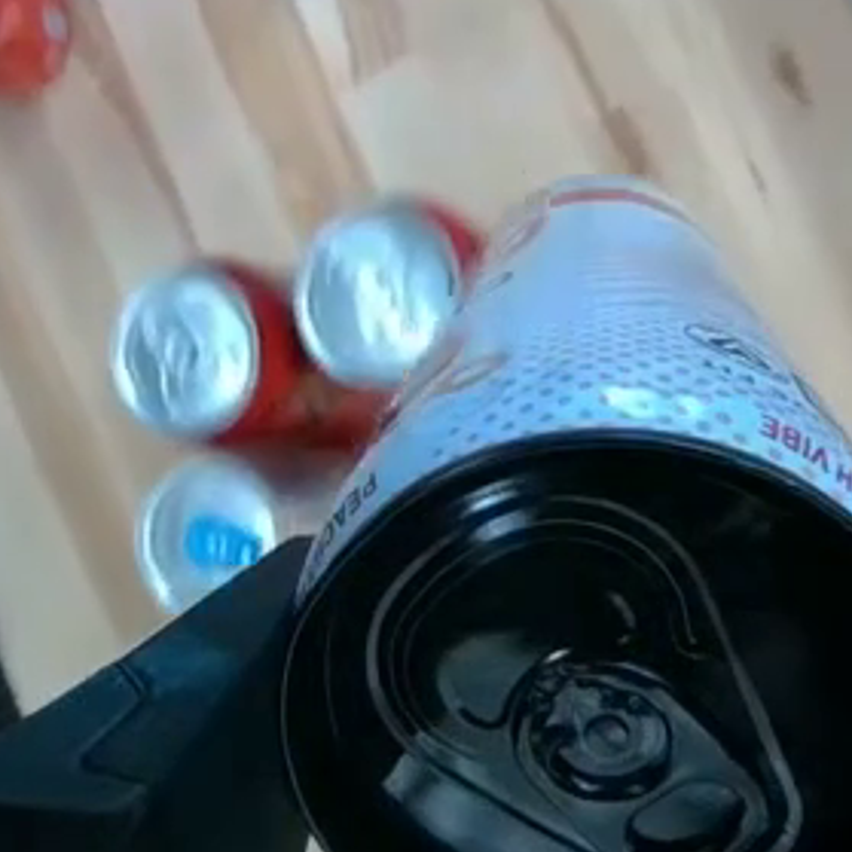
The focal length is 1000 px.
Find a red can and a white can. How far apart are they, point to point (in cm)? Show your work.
Red can: at (215, 374), depth ≈ 31.6 cm
White can: at (603, 340), depth ≈ 9.1 cm
Difference in the image plane ≈ 10.5 cm
Depth difference = 31.6 − 9.1 = 22.5 cm
Distance = √(difference in the image plane² + depth difference²) = √(10.5² + 22.5²) = 24.8 cm
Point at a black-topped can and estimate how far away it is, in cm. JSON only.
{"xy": [618, 688], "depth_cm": 8.2}
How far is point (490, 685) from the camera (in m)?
0.083
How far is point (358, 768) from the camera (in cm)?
8.5
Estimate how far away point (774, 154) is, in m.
0.388
